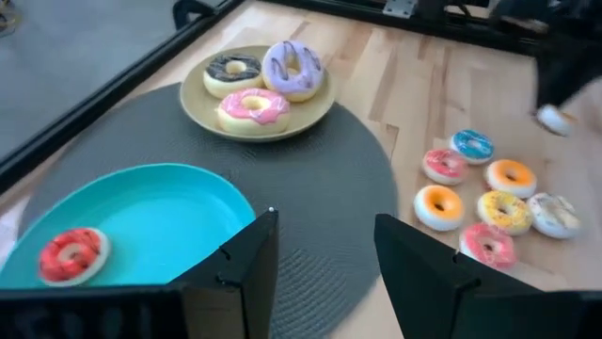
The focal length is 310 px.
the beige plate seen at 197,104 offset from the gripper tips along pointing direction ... 29.5 centimeters
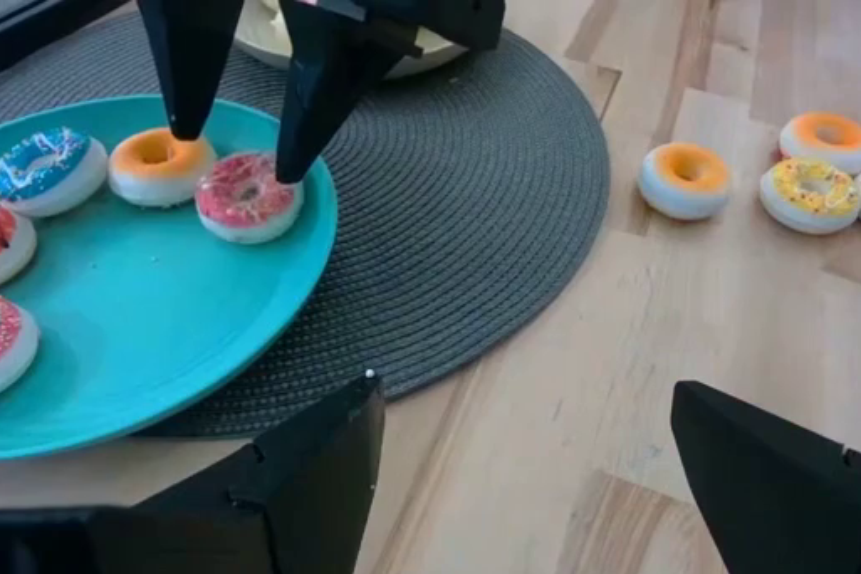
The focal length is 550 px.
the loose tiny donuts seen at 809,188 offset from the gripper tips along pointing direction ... 19.9 centimeters
